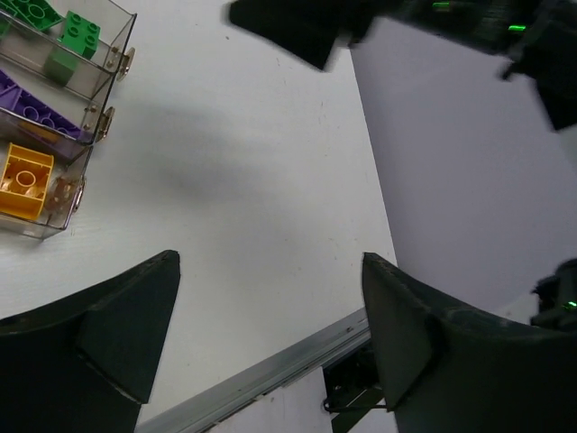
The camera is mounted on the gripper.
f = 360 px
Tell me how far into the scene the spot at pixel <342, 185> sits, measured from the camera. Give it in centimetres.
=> 70.0 cm
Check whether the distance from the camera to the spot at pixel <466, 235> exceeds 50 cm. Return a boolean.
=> True
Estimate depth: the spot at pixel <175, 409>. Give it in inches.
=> 15.2 in
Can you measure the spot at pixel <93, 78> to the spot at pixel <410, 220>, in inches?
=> 27.8 in
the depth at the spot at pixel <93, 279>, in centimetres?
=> 34.8 cm
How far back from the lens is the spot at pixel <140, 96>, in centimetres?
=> 42.1 cm
